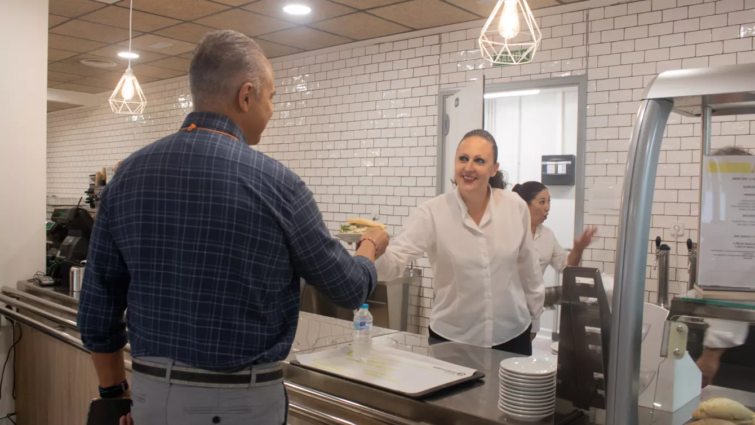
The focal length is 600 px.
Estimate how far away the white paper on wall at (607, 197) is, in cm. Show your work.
Edge pixels: (588, 199), (621, 199)
Actual span ≈ 24.1 cm
Apparent span = 621 - 588 = 33 px
Distance = focal length · actual span / apparent span = 600 · 24.1 / 33 = 438.2 cm
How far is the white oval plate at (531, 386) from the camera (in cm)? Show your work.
Edge pixels: (499, 387), (555, 387)
Actual span ≈ 13.6 cm
Apparent span = 555 - 499 = 56 px
Distance = focal length · actual span / apparent span = 600 · 13.6 / 56 = 145.7 cm
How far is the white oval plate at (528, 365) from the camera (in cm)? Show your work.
Edge pixels: (499, 365), (556, 365)
Actual span ≈ 14.1 cm
Apparent span = 556 - 499 = 57 px
Distance = focal length · actual span / apparent span = 600 · 14.1 / 57 = 148.4 cm
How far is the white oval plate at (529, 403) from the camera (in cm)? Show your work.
Edge pixels: (498, 402), (554, 403)
Actual span ≈ 13.6 cm
Apparent span = √((554 - 498)² + (403 - 402)²) = 56 px
Distance = focal length · actual span / apparent span = 600 · 13.6 / 56 = 145.7 cm
